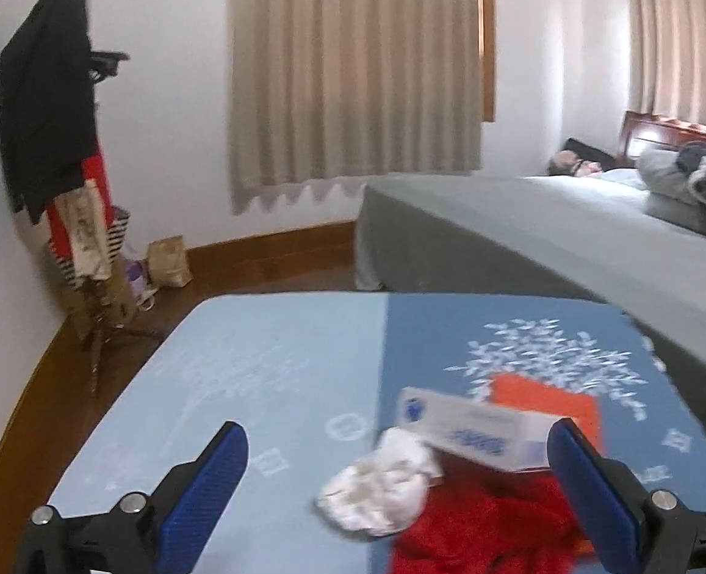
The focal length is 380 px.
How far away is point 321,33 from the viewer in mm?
1675

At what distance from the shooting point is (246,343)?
0.406 metres

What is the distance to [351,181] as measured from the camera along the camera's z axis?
7.004 feet

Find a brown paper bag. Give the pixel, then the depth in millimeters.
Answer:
(169,262), 1831 millimeters

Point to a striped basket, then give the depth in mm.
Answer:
[116,240], 1337 mm

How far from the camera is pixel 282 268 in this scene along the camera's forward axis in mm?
2108

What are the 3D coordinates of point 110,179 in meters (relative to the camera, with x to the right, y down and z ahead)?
(-1.319, -0.595, 1.647)

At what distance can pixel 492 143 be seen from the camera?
2364 mm

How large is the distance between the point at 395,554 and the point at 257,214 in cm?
203.3

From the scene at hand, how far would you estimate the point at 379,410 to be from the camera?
30.0 centimetres

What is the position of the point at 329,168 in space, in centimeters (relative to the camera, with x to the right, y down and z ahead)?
(-13.8, -65.3, 200.3)

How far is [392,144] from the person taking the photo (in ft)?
6.767

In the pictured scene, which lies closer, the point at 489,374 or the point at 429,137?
the point at 489,374

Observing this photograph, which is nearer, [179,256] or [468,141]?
[179,256]

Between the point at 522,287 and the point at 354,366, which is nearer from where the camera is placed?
the point at 354,366

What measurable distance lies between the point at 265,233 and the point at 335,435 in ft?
6.376

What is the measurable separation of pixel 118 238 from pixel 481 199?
1457mm

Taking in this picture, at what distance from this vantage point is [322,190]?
6.904 ft

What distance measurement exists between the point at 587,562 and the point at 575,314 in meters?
0.341
